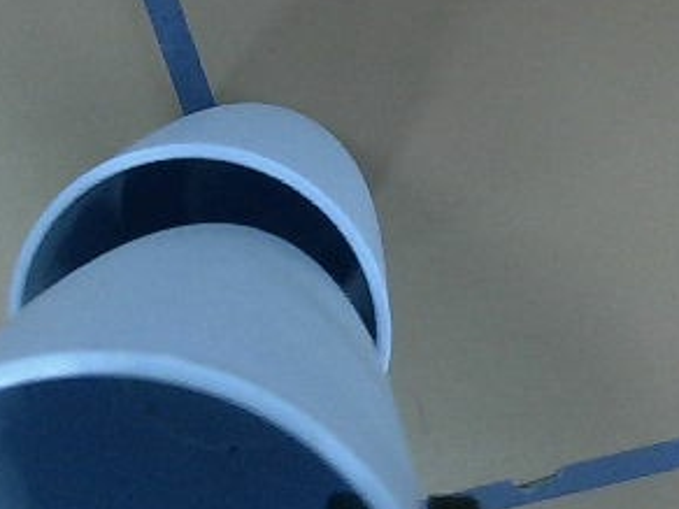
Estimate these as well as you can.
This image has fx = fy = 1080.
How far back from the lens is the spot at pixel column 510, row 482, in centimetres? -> roughly 34 centimetres
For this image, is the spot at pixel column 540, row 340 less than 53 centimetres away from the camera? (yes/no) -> yes
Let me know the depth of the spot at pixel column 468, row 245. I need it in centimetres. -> roughly 32 centimetres
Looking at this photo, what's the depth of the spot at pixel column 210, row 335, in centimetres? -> roughly 14 centimetres
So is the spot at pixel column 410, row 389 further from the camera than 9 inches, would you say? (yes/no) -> yes
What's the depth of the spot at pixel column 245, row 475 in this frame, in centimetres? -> roughly 23 centimetres
